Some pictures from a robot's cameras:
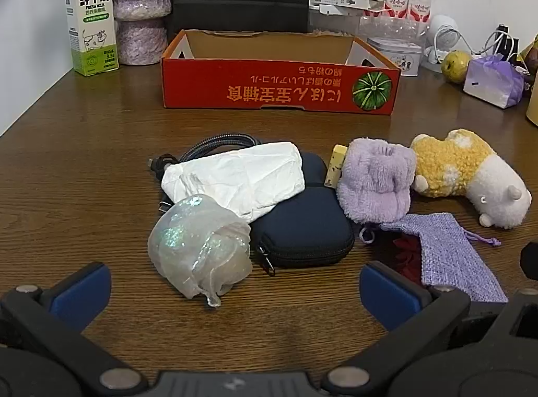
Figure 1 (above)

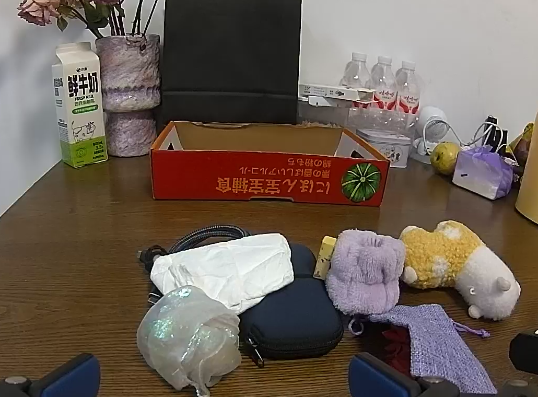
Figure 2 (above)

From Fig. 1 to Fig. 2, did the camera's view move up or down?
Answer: Up.
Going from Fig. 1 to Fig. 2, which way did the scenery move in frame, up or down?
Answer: Down.
